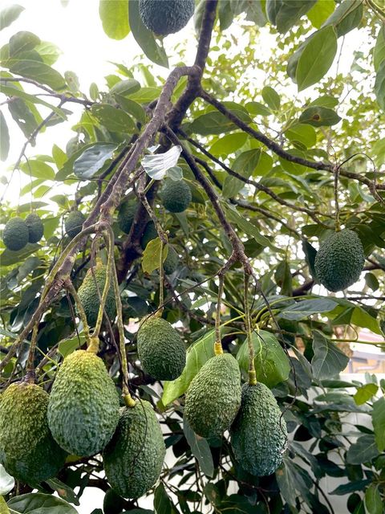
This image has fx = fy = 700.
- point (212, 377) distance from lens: 0.69m
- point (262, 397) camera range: 0.70m
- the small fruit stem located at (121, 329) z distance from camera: 0.62m
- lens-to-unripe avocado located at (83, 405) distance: 0.61m
